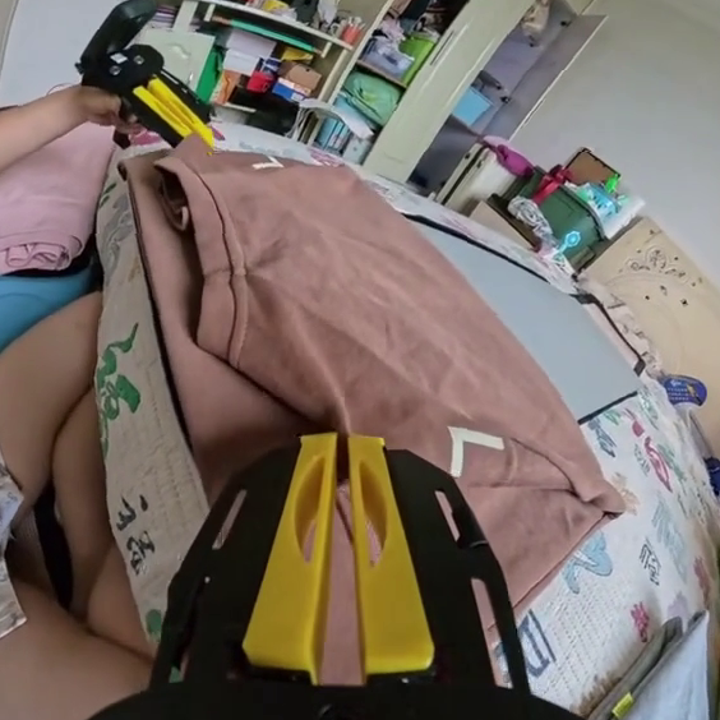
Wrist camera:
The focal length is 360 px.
**Pixel (332, 358) is how far from the camera? (Unit: mm) Roughly is fine.**
~278 millimetres

**From the camera, how far is pixel (304, 312)? (Unit: mm) Roughly is fine.**
~288 millimetres

**Pixel (570, 567) and pixel (561, 277): which one is nearer to the camera?**
Pixel (570, 567)

